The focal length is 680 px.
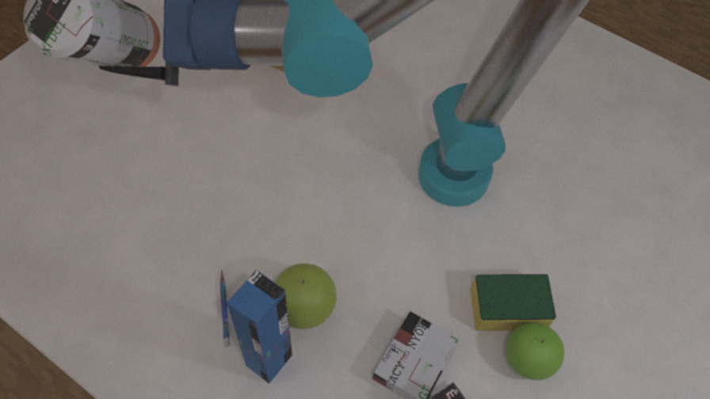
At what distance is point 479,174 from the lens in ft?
2.96

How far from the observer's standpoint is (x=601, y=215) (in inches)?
36.13

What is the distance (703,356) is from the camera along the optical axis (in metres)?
0.82

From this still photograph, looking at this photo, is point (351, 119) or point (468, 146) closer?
point (468, 146)

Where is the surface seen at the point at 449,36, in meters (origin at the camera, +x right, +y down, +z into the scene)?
(0.151, -0.260, 1.082)

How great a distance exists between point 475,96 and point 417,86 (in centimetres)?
26.0

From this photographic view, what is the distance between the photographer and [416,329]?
2.598ft

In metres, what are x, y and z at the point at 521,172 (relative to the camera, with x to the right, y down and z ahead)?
(0.232, -0.037, 0.949)

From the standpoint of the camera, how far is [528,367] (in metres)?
0.76

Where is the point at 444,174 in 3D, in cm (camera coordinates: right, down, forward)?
(11.8, -3.3, 89.5)

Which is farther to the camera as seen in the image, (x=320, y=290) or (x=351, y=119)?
(x=351, y=119)

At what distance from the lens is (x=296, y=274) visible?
778 millimetres

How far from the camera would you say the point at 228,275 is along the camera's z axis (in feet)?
2.79

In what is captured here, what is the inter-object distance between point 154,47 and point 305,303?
0.32m

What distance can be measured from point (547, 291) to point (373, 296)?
0.688 ft

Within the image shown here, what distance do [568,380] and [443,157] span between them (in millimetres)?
309

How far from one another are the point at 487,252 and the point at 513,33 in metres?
0.30

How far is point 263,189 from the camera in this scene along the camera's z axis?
91.8 centimetres

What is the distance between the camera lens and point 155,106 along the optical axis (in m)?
0.98

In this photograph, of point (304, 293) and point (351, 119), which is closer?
point (304, 293)

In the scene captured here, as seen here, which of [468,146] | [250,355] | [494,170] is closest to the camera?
[250,355]

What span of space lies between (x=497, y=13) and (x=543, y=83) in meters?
0.16

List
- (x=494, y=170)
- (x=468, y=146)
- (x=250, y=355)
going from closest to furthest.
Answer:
(x=250, y=355), (x=468, y=146), (x=494, y=170)
